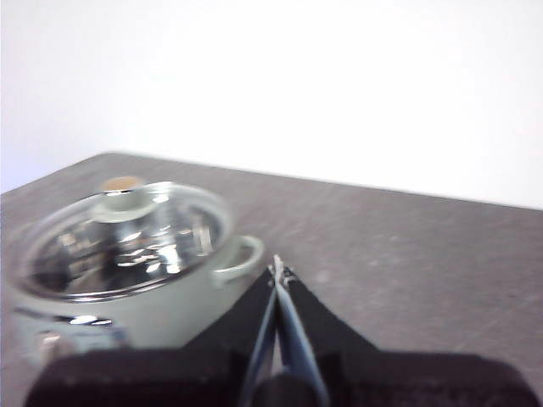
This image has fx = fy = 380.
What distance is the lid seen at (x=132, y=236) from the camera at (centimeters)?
50.1 centimeters
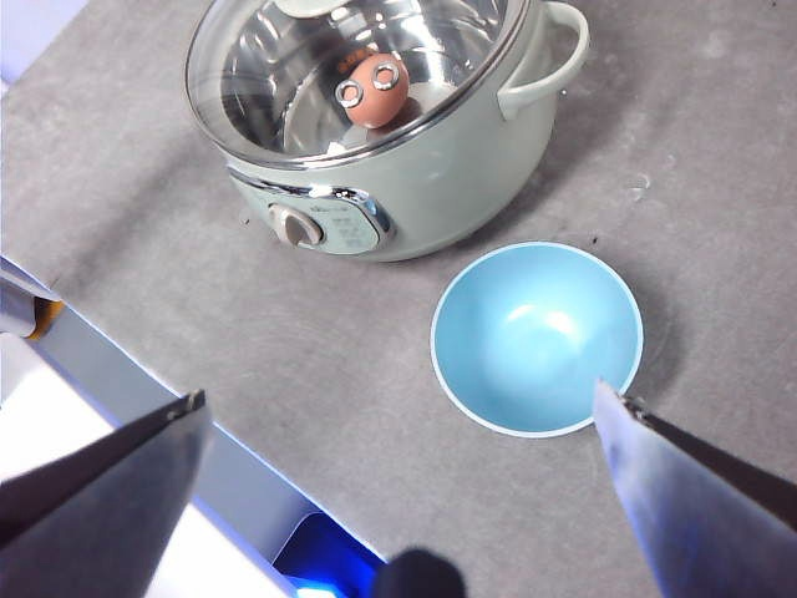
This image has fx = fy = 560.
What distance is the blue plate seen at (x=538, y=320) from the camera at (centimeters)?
37.6 centimeters
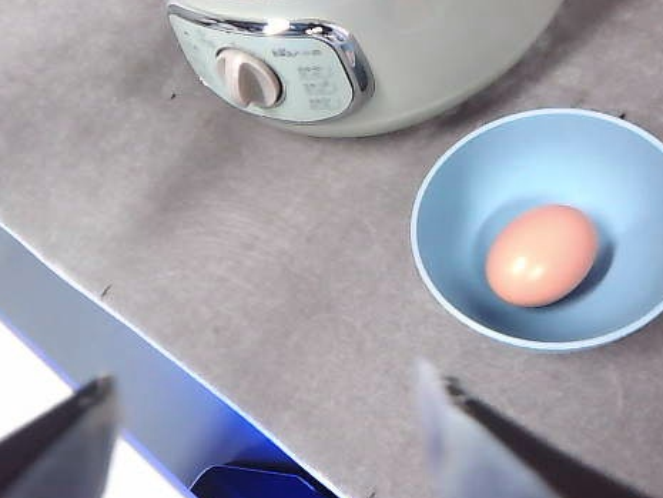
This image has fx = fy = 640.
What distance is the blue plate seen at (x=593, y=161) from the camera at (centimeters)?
32.1 centimeters
